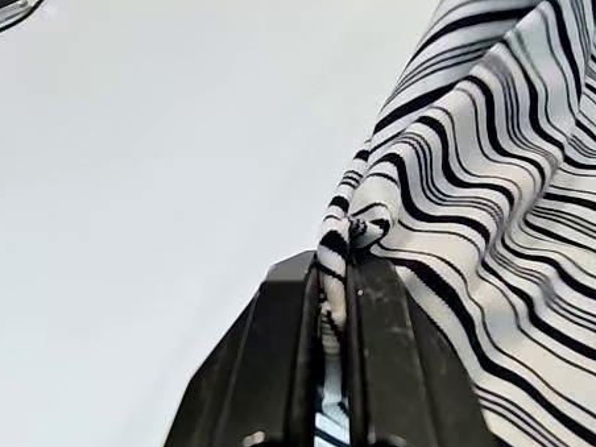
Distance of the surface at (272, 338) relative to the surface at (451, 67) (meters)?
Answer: I'd say 0.095 meters.
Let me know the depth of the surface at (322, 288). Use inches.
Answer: About 3.1 inches from the camera.
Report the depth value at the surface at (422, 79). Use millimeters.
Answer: Its depth is about 114 millimeters.
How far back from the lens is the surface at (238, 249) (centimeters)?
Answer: Around 20.9 centimeters.
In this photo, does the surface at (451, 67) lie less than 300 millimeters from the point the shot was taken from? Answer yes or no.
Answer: yes
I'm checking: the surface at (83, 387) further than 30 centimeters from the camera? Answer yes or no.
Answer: no
